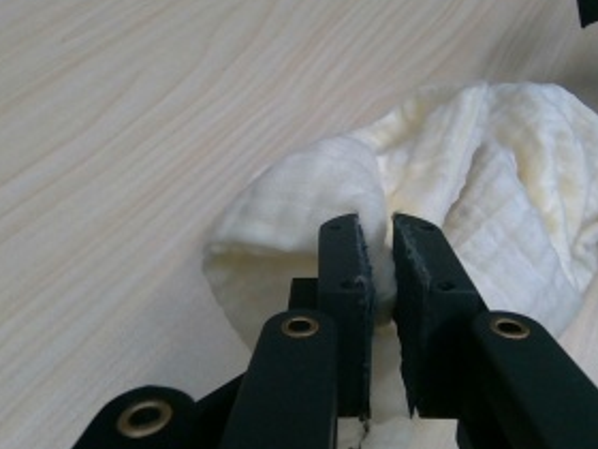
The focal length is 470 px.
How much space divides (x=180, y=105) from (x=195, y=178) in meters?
0.047

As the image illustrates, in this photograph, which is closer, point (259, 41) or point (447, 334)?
point (447, 334)

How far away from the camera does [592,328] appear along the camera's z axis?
187 mm

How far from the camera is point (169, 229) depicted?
20.0 centimetres

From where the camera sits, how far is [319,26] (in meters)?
0.282

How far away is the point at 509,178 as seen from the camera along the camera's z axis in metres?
0.133

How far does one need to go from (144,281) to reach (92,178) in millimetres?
57

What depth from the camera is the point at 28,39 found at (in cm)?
25.7

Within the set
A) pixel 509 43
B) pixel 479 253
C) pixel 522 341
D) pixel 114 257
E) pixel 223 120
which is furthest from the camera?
pixel 509 43

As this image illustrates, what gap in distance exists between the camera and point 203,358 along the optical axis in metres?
0.172

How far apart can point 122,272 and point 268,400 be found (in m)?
0.147

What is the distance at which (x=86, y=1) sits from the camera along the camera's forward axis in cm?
27.8

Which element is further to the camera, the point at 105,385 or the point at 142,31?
the point at 142,31

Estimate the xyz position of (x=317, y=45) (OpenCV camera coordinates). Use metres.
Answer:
(0.011, -0.105, 0.272)

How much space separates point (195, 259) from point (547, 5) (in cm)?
30.4

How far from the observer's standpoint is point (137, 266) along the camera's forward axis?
190mm

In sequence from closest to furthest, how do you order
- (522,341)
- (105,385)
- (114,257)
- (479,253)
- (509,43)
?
1. (522,341)
2. (479,253)
3. (105,385)
4. (114,257)
5. (509,43)

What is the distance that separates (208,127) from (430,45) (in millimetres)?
148

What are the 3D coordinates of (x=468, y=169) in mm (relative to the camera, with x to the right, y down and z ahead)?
(51, -16, 135)

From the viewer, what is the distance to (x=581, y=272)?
18.5 centimetres

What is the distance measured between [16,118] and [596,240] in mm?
269

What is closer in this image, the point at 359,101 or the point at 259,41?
the point at 359,101

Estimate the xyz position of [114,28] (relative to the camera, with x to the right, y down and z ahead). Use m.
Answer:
(-0.103, -0.109, 0.267)
